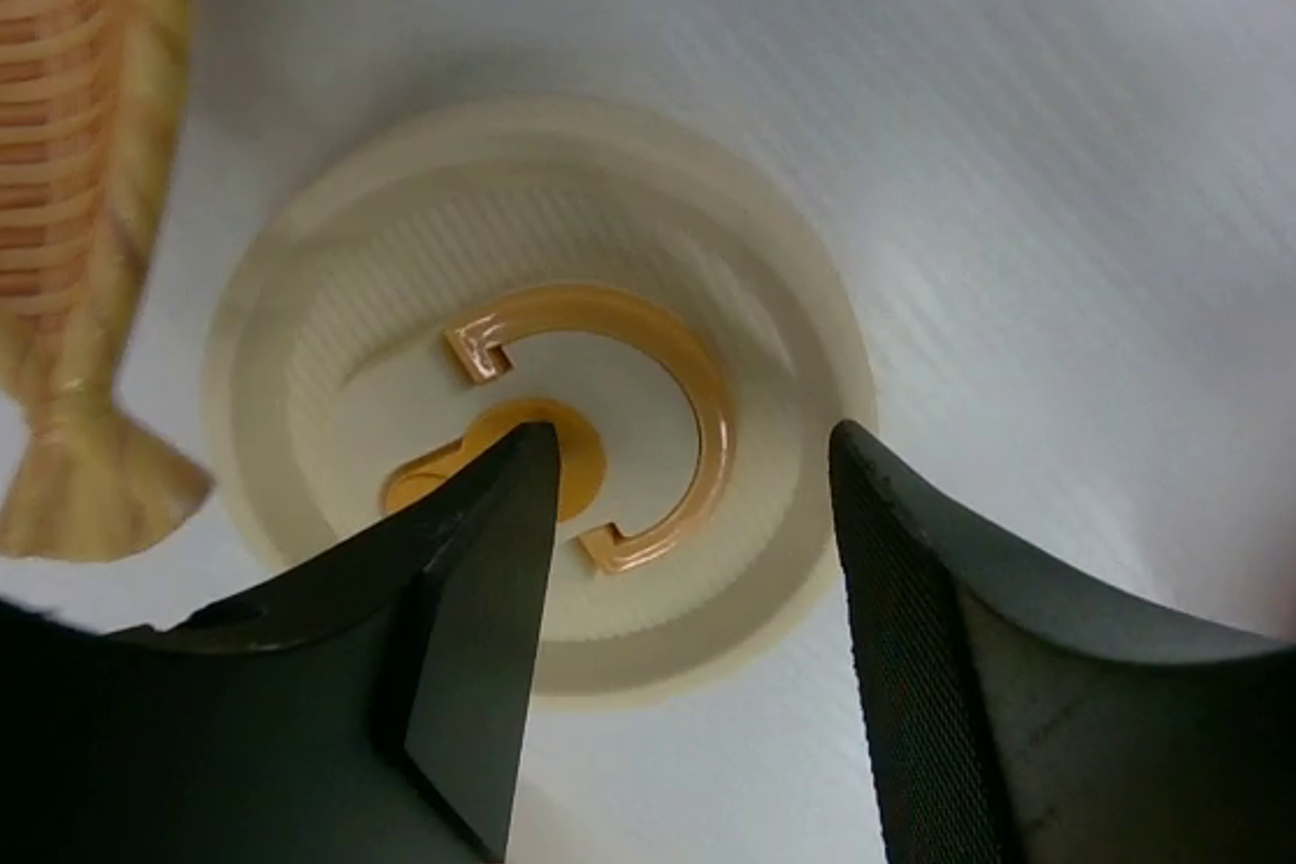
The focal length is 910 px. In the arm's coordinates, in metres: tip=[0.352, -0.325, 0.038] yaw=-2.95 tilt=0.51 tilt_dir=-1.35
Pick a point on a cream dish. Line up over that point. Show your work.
Cream dish: pixel (790, 324)
Going straight down, the gripper lands at: (688, 406)
Offset right in the image ~ 0.017 m
Offset up in the image ~ 0.016 m
Image right, in the arm's axes = (cos(yaw), sin(yaw)) = (cos(-2.95), sin(-2.95)) = (-0.982, -0.190)
Image up, in the arm's axes = (-sin(yaw), cos(yaw)) = (0.190, -0.982)
Move = offset right * image right + offset up * image up = 0.017 * (-0.982, -0.190) + 0.016 * (0.190, -0.982) = (-0.014, -0.019) m
Goal = tip + move = (0.352, -0.325) + (-0.014, -0.019) = (0.338, -0.344) m
Length of the move = sqrt((-0.014)**2 + (-0.019)**2) = 0.024 m
Lined up before the move (within 0.02 m)? 0.024 >= 0.02, so no
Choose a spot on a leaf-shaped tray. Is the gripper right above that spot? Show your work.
Leaf-shaped tray: pixel (42, 117)
Going straight down, the gripper lands at: (688, 406)
Offset right in the image ~ -0.092 m
Offset up in the image ~ 0.053 m
Image right, in the arm's axes = (cos(yaw), sin(yaw)) = (cos(-2.95), sin(-2.95)) = (-0.982, -0.190)
Image up, in the arm's axes = (-sin(yaw), cos(yaw)) = (0.190, -0.982)
Move = offset right * image right + offset up * image up = -0.092 * (-0.982, -0.190) + 0.053 * (0.190, -0.982) = (0.100, -0.035) m
Goal = tip + move = (0.352, -0.325) + (0.100, -0.035) = (0.452, -0.360) m
Length of the move = sqrt(0.100**2 + (-0.035)**2) = 0.106 m
Lined up (within 0.02 m)? 0.106 >= 0.02, so no
